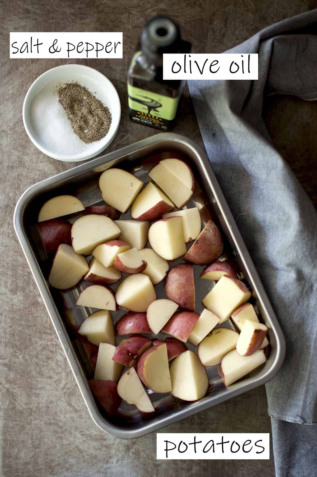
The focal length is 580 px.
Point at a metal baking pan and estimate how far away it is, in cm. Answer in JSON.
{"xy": [78, 314], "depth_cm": 69.5}
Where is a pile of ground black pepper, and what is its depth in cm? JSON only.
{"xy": [84, 112], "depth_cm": 68.0}
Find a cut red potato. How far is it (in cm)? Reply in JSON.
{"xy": [188, 377], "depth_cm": 65.5}
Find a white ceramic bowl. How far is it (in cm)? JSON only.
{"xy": [93, 86], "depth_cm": 69.0}
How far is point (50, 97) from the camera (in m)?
0.69
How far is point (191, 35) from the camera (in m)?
0.70
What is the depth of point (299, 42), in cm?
66.0
